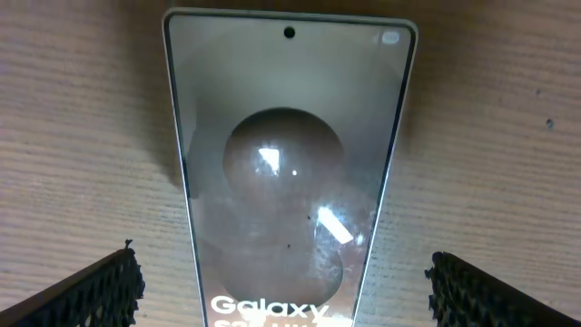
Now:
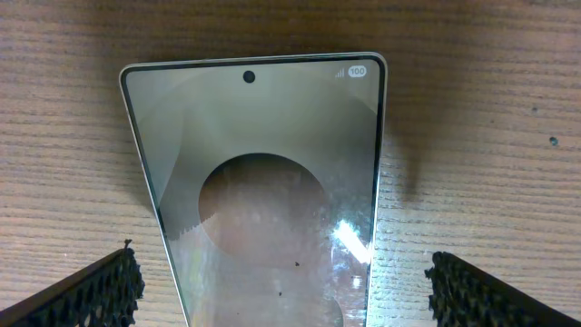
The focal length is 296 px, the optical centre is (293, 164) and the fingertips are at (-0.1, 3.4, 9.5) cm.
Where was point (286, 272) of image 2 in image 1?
[297, 225]
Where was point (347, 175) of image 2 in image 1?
[366, 139]
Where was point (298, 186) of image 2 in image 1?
[319, 144]
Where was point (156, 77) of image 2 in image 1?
[199, 24]
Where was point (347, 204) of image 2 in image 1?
[362, 166]
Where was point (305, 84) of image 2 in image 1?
[341, 45]
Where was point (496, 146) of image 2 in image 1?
[499, 124]
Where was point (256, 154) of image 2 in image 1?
[285, 109]
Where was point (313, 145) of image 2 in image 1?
[339, 106]
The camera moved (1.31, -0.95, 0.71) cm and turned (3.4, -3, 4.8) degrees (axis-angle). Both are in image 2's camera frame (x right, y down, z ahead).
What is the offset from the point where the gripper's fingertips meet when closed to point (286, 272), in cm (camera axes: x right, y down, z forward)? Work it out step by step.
Match in image 1: (297, 225)
Lens distortion: small
With the camera's turn undone = (297, 225) rotated by (-3.4, 3, -4.8) degrees = (319, 243)
Shift in x = 319 − 286 = 33 px
Pixels from centre = 319 − 293 = 26 px
Depth = (focal length × move right − pixels from centre × move ahead) / shift = (296 × 1.31 − 26 × 0.71) / 33 = (387.76 − 18.46) / 33 = 369.3 / 33 = 11.2 cm
Right of the camera = (x − centre x) × depth / focal length = (286 − 293) × 11.2 / 296 = -0.3 cm
Down from the camera = (y − centre y) × depth / focal length = (272 − 164) × 11.2 / 296 = 4.1 cm
Offset = (right, down, depth) − fingertips = (-0.3, 4.1, 11.2) − (-0.1, 3.4, 9.5) = (-0.2, 0.7, 1.7) cm
Between the fingers? maybe
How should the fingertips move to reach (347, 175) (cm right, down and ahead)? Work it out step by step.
Match in image 1: (366, 139)
Lens distortion: small
With the camera's turn undone = (366, 139) rotated by (-3.4, 3, -4.8) degrees = (381, 150)
Shift in x = 381 − 347 = 34 px
Pixels from centre = 381 − 293 = 88 px
Depth = (focal length × move right − pixels from centre × move ahead) / shift = (296 × 1.31 − 88 × 0.71) / 34 = (387.76 − 62.48) / 34 = 325.28 / 34 = 9.6 cm
Right of the camera = (x − centre x) × depth / focal length = (347 − 293) × 9.6 / 296 = 1.8 cm
Down from the camera = (y − centre y) × depth / focal length = (175 − 164) × 9.6 / 296 = 0.4 cm
Offset = (right, down, depth) − fingertips = (1.8, 0.4, 9.6) − (-0.1, 3.4, 9.5) = (1.9, -3.0, 0.1) cm
Between the fingers? no
